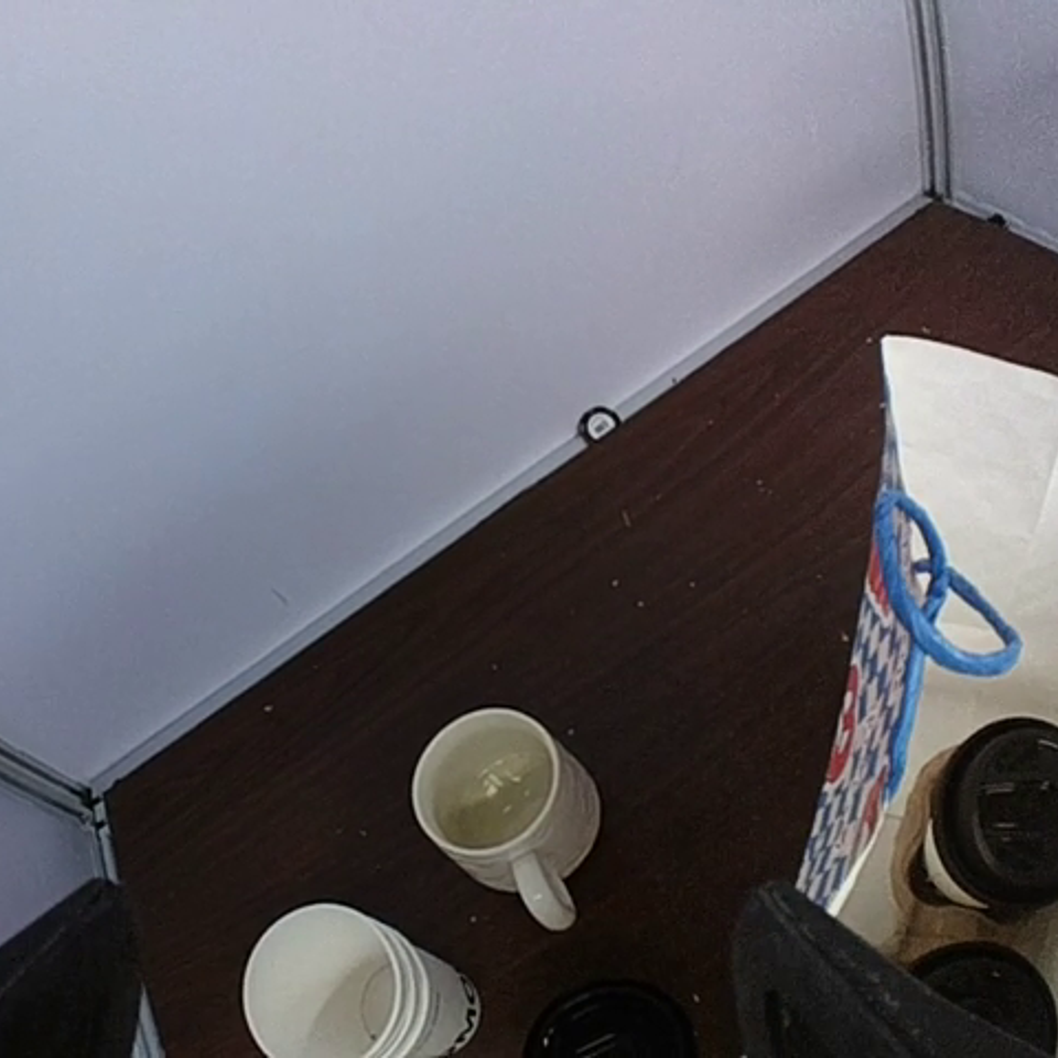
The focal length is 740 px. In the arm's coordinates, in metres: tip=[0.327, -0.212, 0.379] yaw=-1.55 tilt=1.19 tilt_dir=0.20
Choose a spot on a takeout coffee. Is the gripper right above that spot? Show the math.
Takeout coffee: pixel (1012, 812)
Where the gripper would land: (684, 1033)
Offset right in the picture ~ 0.166 m
Offset up in the picture ~ 0.055 m
Picture right, in the arm's axes = (cos(yaw), sin(yaw)) = (cos(-1.55), sin(-1.55)) = (0.021, -1.000)
Picture up, in the arm's axes = (-sin(yaw), cos(yaw)) = (1.000, 0.021)
Move = offset right * picture right + offset up * picture up = 0.166 * (0.021, -1.000) + 0.055 * (1.000, 0.021) = (0.058, -0.165) m
Target = tip + move = (0.327, -0.212) + (0.058, -0.165) = (0.385, -0.377) m
Length of the move = sqrt(0.058**2 + (-0.165)**2) = 0.175 m
Lined up (within 0.02 m)? 0.175 >= 0.02, so no
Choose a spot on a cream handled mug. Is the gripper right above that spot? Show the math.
Cream handled mug: pixel (505, 807)
Where the gripper would land: (684, 1033)
Offset right in the picture ~ -0.104 m
Offset up in the picture ~ 0.164 m
Picture right, in the arm's axes = (cos(yaw), sin(yaw)) = (cos(-1.55), sin(-1.55)) = (0.021, -1.000)
Picture up, in the arm's axes = (-sin(yaw), cos(yaw)) = (1.000, 0.021)
Move = offset right * picture right + offset up * picture up = -0.104 * (0.021, -1.000) + 0.164 * (1.000, 0.021) = (0.162, 0.107) m
Target = tip + move = (0.327, -0.212) + (0.162, 0.107) = (0.489, -0.105) m
Length of the move = sqrt(0.162**2 + 0.107**2) = 0.194 m
Lined up (within 0.02 m)? 0.194 >= 0.02, so no
